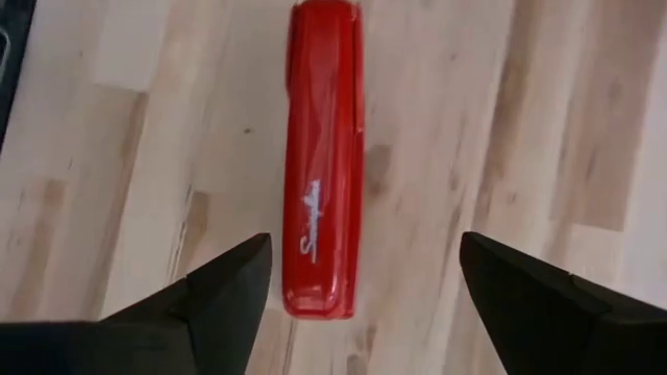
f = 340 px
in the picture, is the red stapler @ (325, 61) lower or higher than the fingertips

higher

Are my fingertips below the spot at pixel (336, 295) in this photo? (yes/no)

no

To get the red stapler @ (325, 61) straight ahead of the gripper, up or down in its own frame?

up

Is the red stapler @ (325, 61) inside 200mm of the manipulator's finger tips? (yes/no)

yes

